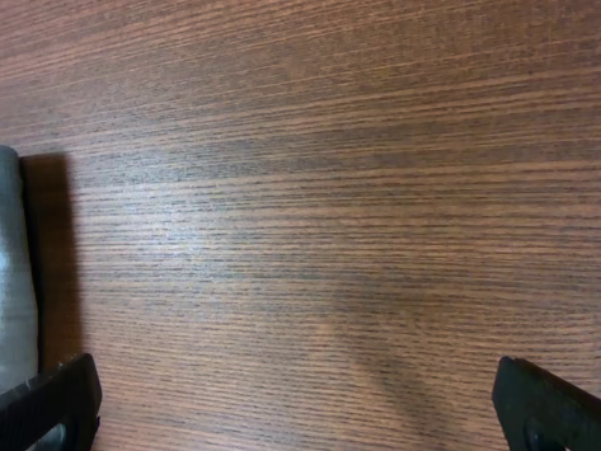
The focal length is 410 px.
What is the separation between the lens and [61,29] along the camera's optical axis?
18.1 centimetres

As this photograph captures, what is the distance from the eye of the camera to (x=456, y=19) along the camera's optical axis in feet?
0.423

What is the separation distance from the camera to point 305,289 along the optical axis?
0.485 feet

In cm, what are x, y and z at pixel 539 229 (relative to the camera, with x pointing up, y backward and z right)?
(-0.1, -12.3, 7.2)

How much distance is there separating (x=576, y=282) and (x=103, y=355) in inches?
7.12

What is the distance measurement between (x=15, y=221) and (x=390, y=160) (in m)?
0.154

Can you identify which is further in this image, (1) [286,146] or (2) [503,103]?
(1) [286,146]

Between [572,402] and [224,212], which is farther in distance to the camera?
[224,212]

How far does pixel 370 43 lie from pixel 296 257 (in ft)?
0.254

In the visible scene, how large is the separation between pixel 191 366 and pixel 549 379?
0.420 ft

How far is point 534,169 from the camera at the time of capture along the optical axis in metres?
0.123

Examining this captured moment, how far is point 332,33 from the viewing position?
14.2 centimetres

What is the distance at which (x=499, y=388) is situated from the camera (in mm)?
93

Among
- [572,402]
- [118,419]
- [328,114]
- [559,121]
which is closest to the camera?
[572,402]

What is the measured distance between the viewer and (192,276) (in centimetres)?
16.3

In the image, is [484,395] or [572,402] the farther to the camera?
[484,395]

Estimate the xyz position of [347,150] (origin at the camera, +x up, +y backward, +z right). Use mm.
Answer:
(26, -141, 16)

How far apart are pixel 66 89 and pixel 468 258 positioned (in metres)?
0.178

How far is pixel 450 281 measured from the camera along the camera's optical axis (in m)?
0.132

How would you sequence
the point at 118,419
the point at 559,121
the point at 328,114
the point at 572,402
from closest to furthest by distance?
the point at 572,402, the point at 559,121, the point at 328,114, the point at 118,419

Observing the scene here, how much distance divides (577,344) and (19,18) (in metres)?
0.258

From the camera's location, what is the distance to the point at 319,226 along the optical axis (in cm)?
14.5

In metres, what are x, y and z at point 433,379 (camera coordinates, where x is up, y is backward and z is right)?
(-0.050, -0.134, 0.044)
